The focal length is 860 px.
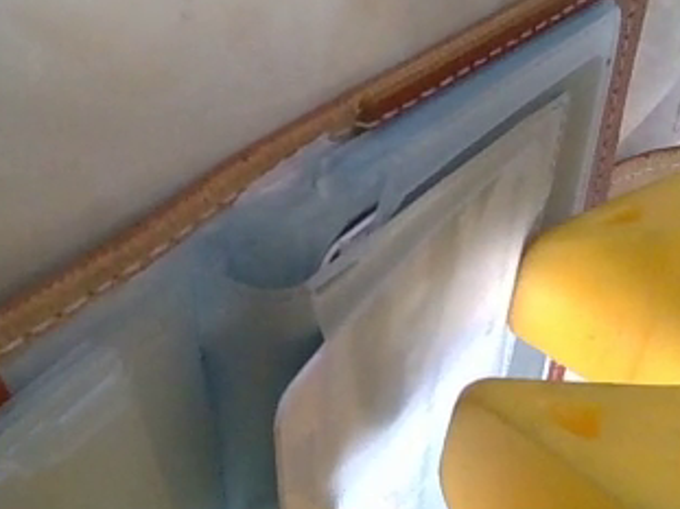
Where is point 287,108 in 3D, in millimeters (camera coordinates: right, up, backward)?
(-5, 14, -81)

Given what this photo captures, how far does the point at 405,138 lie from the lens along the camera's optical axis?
8.7 cm

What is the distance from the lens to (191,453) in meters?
0.081

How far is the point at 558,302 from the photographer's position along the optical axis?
123 mm

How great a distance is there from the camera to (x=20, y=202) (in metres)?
0.063

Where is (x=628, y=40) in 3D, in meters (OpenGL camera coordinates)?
(0.042, 0.032, -0.129)

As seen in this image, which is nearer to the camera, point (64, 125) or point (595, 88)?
point (64, 125)

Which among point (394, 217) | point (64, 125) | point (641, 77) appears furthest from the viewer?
point (641, 77)

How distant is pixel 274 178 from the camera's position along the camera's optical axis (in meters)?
0.081

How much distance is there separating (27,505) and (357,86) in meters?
0.050

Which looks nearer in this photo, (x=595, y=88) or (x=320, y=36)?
(x=320, y=36)

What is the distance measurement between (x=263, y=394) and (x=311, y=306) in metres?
0.011

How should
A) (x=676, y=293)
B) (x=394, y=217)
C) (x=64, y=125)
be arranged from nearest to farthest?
(x=64, y=125)
(x=394, y=217)
(x=676, y=293)

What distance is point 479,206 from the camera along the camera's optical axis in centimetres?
10.1

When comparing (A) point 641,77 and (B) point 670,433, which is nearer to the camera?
(B) point 670,433

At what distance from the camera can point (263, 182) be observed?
7.9cm

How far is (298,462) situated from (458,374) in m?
0.041

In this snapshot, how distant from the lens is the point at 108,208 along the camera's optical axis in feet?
0.230

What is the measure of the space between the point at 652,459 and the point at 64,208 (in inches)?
2.08

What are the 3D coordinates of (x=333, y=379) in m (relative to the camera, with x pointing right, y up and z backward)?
(-0.001, -0.012, -0.082)

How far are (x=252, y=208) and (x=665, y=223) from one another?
6.2cm

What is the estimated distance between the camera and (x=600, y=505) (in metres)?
0.072
